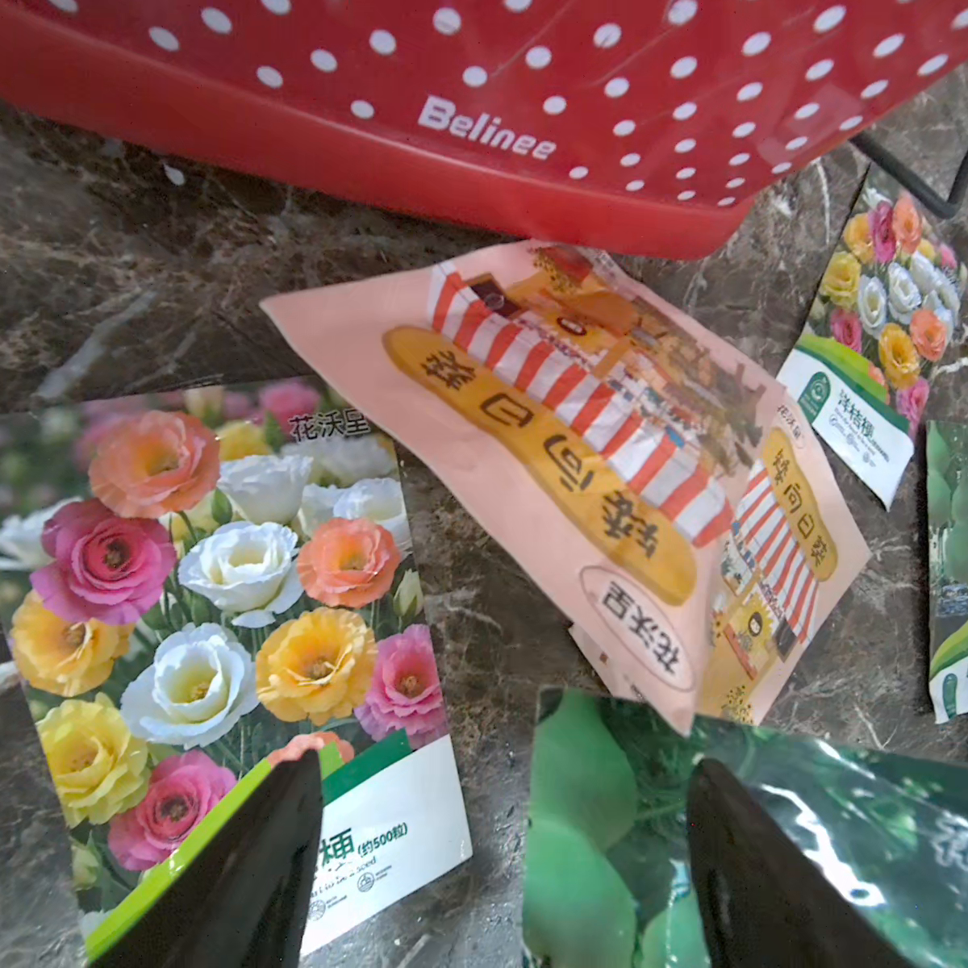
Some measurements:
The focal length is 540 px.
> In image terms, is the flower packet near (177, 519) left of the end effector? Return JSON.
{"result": true}
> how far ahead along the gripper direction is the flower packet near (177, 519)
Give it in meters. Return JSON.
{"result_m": 0.084}
